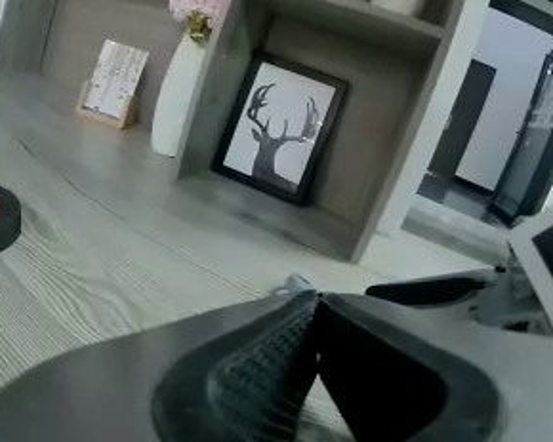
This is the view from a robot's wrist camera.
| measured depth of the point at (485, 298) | 11.4 cm. |
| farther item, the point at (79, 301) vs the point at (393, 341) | The point at (79, 301). |
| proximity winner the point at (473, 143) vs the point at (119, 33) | The point at (119, 33). |
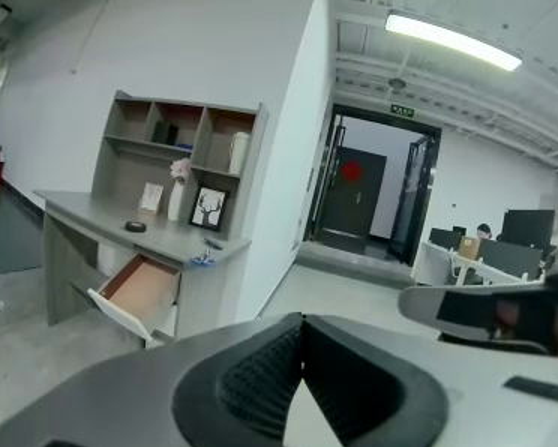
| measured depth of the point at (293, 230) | 230.2 cm. |
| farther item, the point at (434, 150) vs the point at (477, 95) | The point at (434, 150). |
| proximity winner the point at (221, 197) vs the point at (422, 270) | The point at (221, 197). |
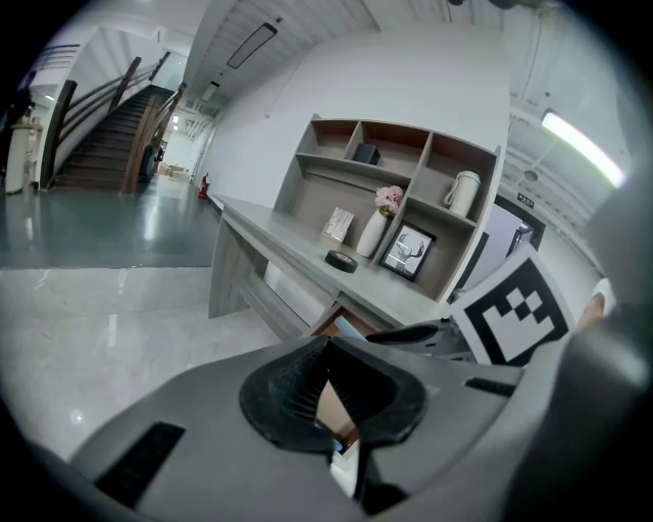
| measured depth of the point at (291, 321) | 70.0 cm. |
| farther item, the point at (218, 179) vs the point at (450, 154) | The point at (218, 179). |
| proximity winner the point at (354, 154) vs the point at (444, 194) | The point at (444, 194). |
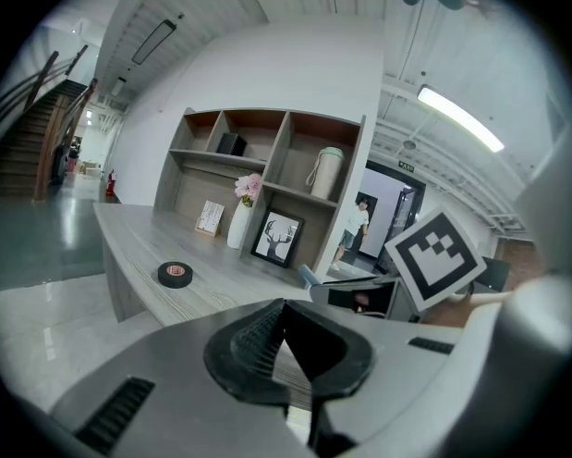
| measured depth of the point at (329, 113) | 48.7 cm. |
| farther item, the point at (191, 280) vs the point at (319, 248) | The point at (319, 248). |
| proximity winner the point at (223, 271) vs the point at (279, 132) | The point at (223, 271). |
